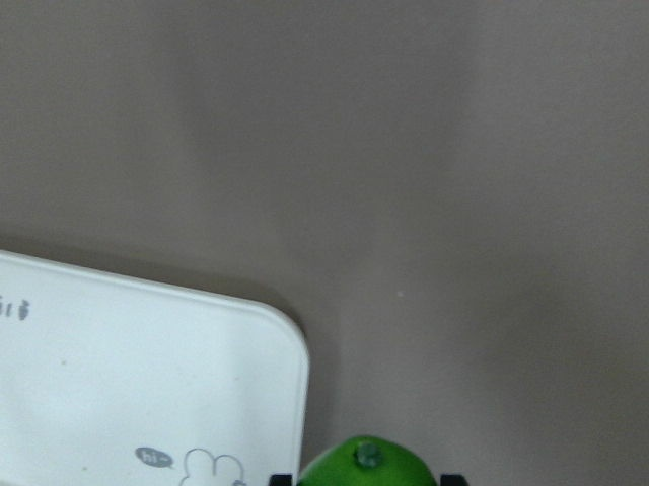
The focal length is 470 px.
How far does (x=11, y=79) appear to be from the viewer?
0.849 feet

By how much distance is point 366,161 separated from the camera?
0.232m

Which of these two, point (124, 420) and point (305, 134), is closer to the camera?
point (305, 134)

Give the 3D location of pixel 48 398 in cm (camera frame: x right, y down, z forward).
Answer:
(-19.4, 11.0, 32.7)

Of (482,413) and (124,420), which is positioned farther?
(124,420)

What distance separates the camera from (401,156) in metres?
0.228

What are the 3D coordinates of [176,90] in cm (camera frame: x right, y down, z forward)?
(-7.6, -7.8, 24.1)

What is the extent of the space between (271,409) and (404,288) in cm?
11.5

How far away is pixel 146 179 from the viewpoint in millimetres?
261

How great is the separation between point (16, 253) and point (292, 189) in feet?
0.607

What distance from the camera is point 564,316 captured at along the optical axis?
0.236m

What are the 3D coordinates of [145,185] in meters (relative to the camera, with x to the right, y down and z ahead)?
(-0.101, -0.031, 0.262)

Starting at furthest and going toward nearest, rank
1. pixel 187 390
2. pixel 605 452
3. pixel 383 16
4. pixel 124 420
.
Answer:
pixel 124 420
pixel 187 390
pixel 605 452
pixel 383 16

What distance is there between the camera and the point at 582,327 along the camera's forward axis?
23.6 cm

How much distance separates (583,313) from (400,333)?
92mm

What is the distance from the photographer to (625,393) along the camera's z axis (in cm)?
24.2

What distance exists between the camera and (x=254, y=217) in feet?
0.834

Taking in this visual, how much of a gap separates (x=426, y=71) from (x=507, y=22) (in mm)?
38

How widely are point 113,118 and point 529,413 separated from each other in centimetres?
27.9

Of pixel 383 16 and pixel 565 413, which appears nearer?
pixel 383 16

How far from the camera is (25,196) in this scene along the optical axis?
0.281 m

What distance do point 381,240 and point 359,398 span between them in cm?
10.0

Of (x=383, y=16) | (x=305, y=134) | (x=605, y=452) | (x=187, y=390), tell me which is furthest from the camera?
(x=187, y=390)
